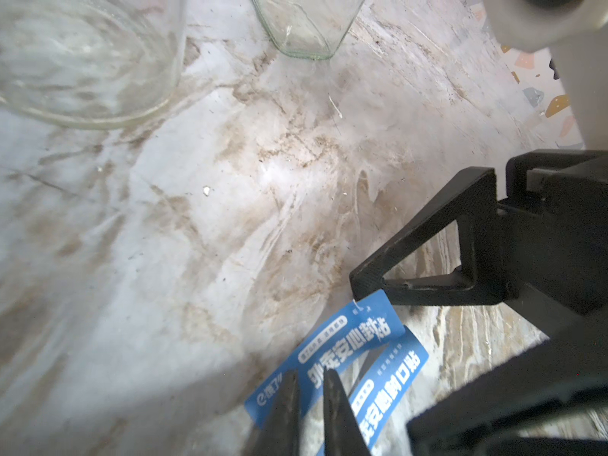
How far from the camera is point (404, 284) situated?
12.2cm

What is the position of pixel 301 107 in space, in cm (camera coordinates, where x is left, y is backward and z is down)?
(0.1, -15.9, -6.8)

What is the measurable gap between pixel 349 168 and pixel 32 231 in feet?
0.458

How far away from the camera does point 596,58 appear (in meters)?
0.074

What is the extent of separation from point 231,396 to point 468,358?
135mm

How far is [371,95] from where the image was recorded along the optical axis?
20.3cm

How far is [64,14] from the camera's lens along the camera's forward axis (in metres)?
0.112

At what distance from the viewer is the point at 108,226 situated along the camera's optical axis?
0.293 ft

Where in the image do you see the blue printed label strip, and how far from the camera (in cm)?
[346,348], 10.5 cm

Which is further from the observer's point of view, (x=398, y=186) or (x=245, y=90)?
(x=398, y=186)

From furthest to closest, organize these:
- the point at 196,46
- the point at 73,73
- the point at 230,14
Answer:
1. the point at 230,14
2. the point at 196,46
3. the point at 73,73

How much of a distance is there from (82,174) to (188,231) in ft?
0.126

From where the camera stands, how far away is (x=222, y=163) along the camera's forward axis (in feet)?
0.390

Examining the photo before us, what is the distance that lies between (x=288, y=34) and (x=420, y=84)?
0.146m

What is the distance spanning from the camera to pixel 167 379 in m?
0.080

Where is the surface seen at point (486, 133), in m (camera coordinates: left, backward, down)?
(-0.210, -0.290, -0.101)

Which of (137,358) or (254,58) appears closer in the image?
(137,358)

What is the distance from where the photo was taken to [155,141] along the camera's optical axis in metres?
0.109
